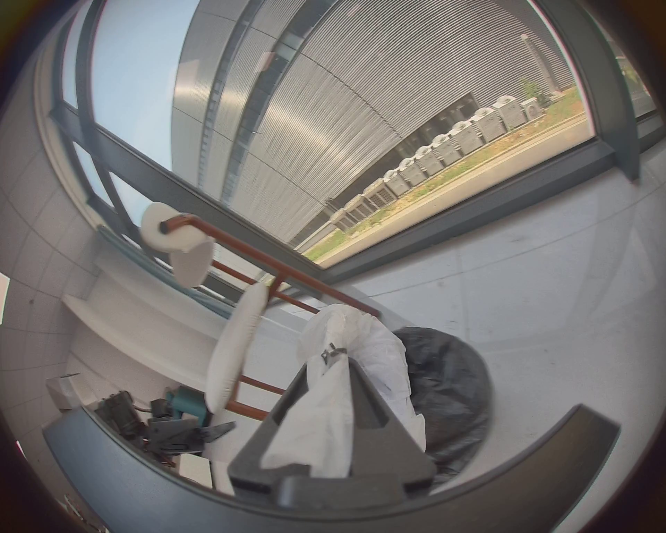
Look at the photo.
What depth does the camera see the point at (329, 185) at? Reply in plain English.
Answer:
That's 662 millimeters.
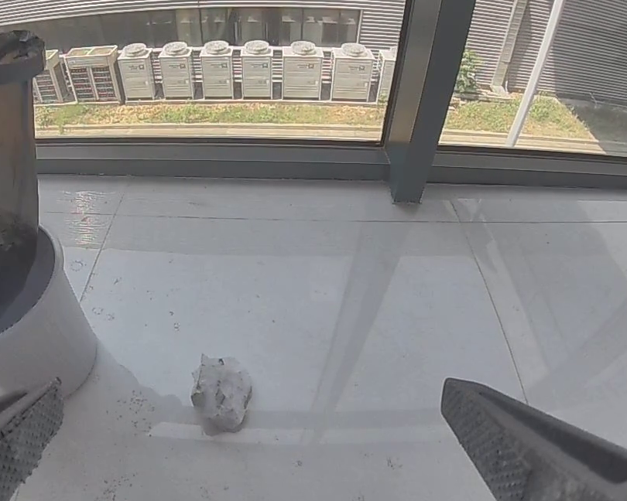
What depth does the camera see the point at (450, 42) at? Reply in plain English.
Answer:
That's 660 millimeters.
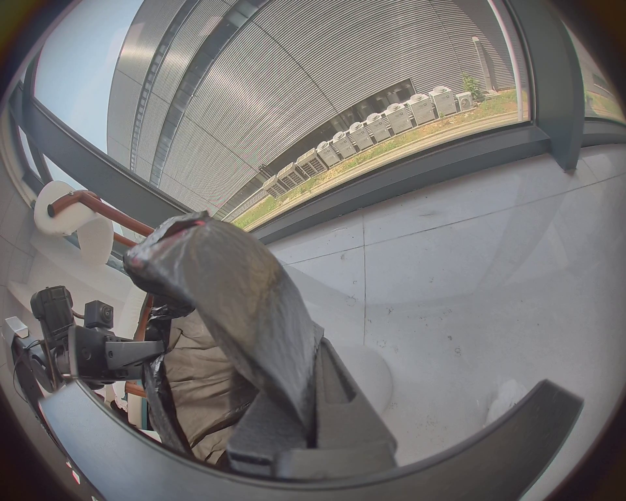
What depth does the camera see the point at (414, 316) at? Reply in plain English.
Answer:
That's 305 millimeters.
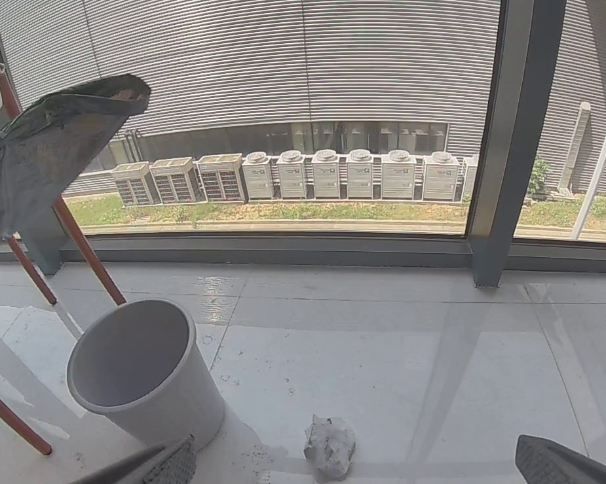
What depth does the camera see the point at (369, 169) at? Reply in plain English.
Answer:
That's 891 millimeters.
